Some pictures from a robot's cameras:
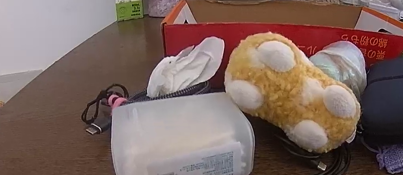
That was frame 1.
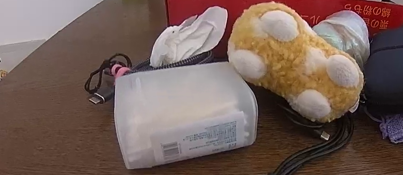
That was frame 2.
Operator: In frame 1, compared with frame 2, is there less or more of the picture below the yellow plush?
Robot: less
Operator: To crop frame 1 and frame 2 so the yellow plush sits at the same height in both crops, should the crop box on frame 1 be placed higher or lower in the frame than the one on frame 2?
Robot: lower
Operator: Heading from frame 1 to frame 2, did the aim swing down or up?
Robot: down
